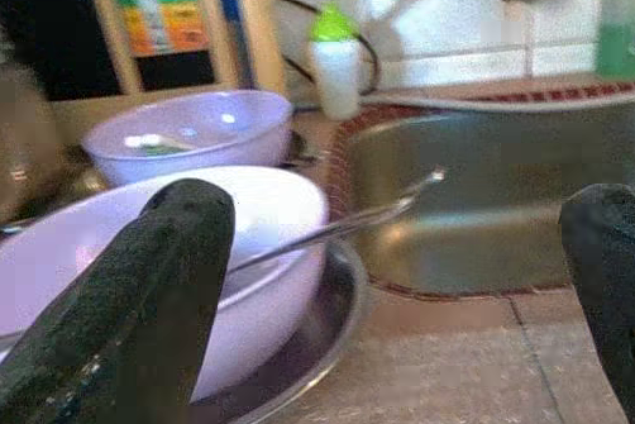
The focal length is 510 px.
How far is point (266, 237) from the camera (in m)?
0.255
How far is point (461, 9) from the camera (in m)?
0.595
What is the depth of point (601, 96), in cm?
54.6
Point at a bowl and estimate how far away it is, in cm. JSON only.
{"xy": [228, 127], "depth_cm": 41.5}
